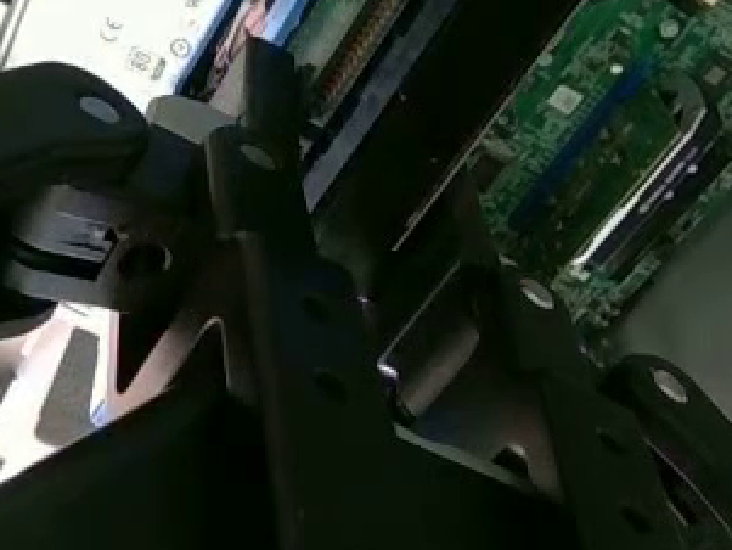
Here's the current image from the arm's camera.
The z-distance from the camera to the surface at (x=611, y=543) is 0.08 m.
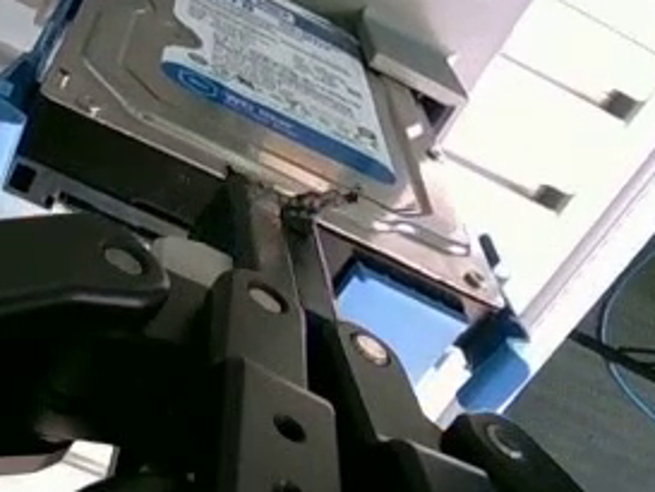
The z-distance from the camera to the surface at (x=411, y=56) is 0.30 m.
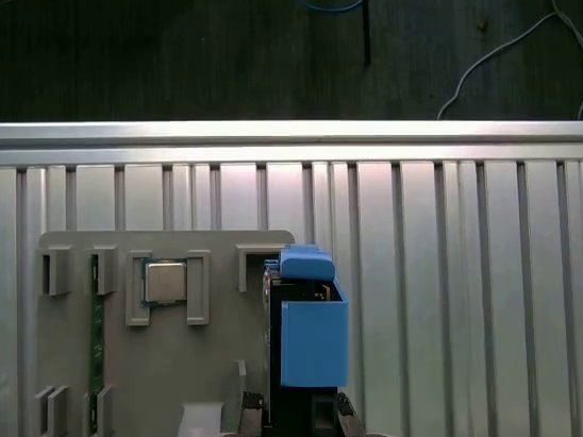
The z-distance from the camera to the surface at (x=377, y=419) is 0.36 m.
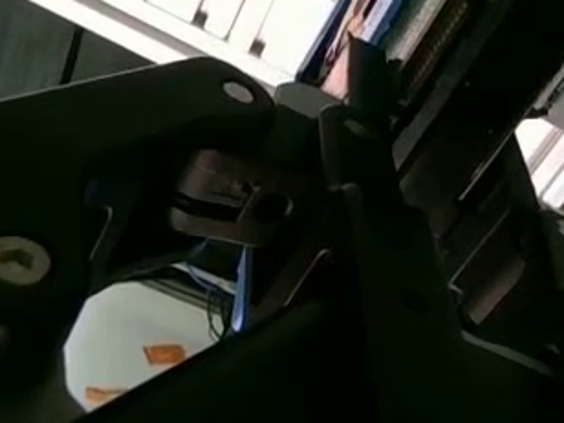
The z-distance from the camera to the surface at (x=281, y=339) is 0.08 m.
